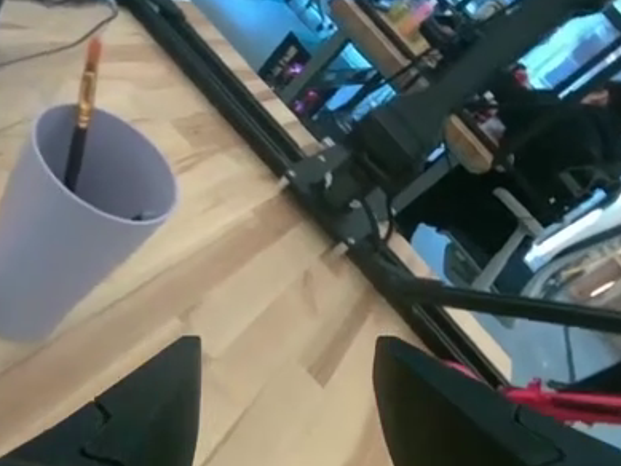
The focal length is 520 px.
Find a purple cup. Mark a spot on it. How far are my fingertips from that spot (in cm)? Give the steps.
Where the fingertips would meet: pixel (298, 352), depth ≈ 11.0 cm
Purple cup: pixel (64, 235), depth ≈ 23.8 cm
Ahead = object depth - fingertip depth = 23.8 - 11.0 = 12.8 cm
Right of the fingertips ≈ -9.6 cm
Down from the fingertips ≈ -3.1 cm
Total distance = √(ahead² + right² + down²) = √(12.8² + (-9.6)² + (-3.1)²) = 16.3 cm
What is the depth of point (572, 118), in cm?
167.3
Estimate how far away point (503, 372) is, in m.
0.70
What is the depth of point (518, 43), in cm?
52.1
